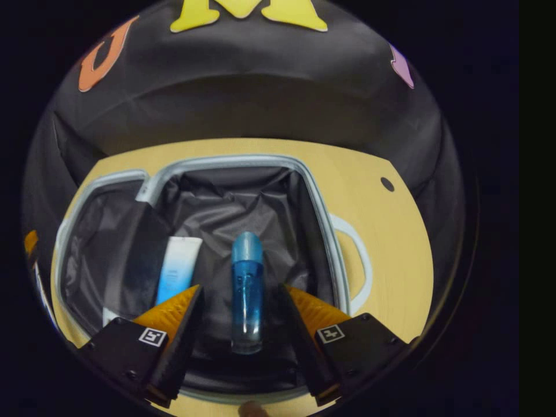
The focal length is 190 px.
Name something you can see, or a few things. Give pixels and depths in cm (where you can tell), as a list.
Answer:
- white-and-blue tube (179, 269)
- clear blue bottle (247, 289)
- suitcase (316, 191): 23.2 cm

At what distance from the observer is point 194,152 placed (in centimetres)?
42.7

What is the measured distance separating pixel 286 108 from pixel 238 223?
0.424m

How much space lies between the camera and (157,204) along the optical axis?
0.210 metres

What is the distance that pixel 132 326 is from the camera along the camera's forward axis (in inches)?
2.04

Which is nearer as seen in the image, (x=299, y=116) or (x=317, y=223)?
(x=317, y=223)

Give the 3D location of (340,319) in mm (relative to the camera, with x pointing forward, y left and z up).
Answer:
(87, -40, -68)

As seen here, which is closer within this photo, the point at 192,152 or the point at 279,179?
the point at 279,179

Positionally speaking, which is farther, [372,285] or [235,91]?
[235,91]

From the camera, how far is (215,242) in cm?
24.4

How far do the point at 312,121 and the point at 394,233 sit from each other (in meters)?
0.416

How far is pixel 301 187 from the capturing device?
259mm

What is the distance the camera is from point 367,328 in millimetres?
66

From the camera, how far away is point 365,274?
279 mm

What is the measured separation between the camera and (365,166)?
47.3 cm

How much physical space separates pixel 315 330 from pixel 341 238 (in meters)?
0.264

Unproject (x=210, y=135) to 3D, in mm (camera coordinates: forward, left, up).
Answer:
(488, 181, 245)

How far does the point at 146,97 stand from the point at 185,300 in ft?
1.614
